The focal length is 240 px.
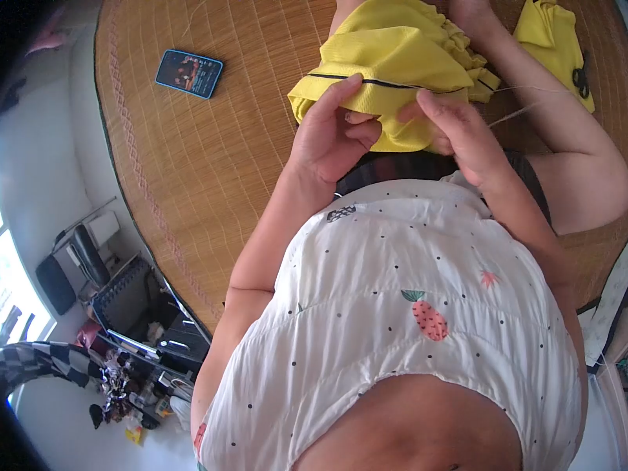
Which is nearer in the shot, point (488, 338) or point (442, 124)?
point (488, 338)

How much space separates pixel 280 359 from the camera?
13.6 cm

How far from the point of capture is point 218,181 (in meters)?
0.49

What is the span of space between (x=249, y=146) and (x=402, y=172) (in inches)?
12.19

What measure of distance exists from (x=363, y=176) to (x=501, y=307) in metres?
0.23

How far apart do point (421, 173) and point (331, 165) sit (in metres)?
0.12

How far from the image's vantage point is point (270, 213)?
0.27 metres

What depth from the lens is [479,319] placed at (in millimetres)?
133

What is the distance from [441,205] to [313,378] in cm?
19.7

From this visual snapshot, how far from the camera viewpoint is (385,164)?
296mm

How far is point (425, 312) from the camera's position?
0.15m

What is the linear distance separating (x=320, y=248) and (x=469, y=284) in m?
0.12

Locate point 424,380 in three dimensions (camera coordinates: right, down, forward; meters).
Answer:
(0.065, 0.088, 0.117)

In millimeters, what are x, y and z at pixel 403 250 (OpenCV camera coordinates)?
(68, 12, 179)

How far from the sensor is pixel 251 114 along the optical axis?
0.41 meters

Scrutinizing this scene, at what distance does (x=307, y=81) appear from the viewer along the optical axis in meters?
0.25

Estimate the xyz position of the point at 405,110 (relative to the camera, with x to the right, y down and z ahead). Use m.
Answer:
(0.088, -0.128, 0.209)

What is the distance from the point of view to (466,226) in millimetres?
213

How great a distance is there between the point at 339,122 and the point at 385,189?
96 mm

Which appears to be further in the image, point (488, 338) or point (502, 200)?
point (502, 200)
